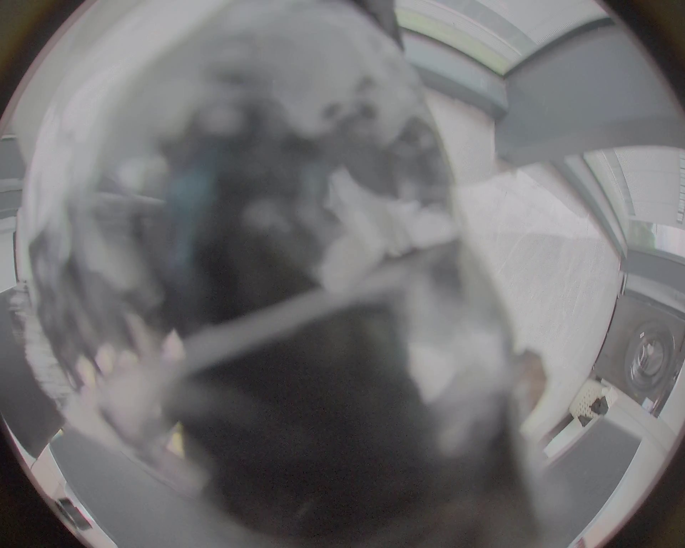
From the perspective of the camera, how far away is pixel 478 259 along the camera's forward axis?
0.269m
